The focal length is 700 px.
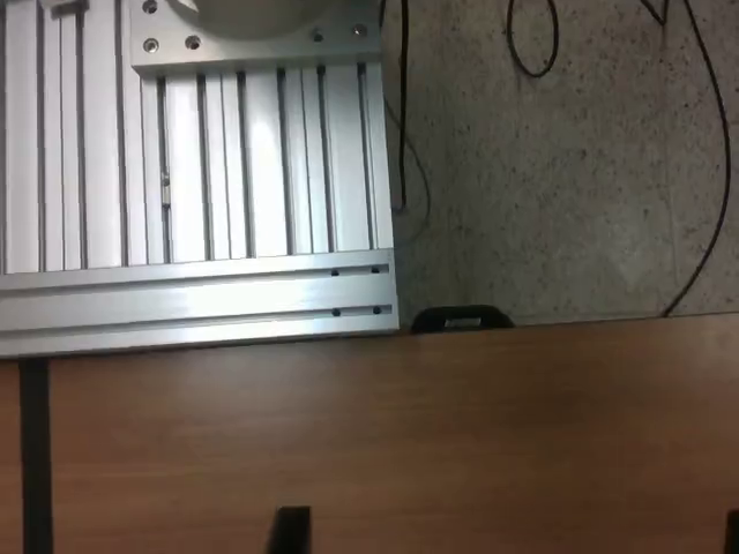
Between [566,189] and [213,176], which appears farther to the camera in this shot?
[566,189]

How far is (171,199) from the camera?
511 millimetres

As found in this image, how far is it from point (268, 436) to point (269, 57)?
0.287m

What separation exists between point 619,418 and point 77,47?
495 millimetres

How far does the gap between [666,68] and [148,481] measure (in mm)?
1091

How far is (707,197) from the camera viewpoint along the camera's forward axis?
1.203 meters

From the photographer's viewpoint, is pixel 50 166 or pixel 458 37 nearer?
pixel 50 166

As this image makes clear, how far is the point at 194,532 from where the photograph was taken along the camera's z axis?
55.1 centimetres

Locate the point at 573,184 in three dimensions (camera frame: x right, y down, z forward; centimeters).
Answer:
(34.9, -16.3, 121.0)

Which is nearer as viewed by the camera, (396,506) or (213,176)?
(213,176)

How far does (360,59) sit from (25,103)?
24.5cm

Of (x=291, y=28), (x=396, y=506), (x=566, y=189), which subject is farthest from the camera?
(x=566, y=189)

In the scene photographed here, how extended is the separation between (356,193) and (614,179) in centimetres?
82.8

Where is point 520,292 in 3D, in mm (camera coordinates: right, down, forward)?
(257, 23, 1194)

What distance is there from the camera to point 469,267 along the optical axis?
3.935 feet

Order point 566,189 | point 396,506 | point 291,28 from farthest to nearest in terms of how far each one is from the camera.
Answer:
point 566,189
point 396,506
point 291,28

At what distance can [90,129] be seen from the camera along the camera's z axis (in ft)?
1.693

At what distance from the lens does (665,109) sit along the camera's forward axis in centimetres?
122.1

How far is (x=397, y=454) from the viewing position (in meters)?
0.554

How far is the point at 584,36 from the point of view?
1235 millimetres

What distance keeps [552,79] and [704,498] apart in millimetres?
858

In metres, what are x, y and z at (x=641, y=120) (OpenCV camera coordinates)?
(0.467, -0.272, 1.219)

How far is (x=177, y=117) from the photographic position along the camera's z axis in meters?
0.515
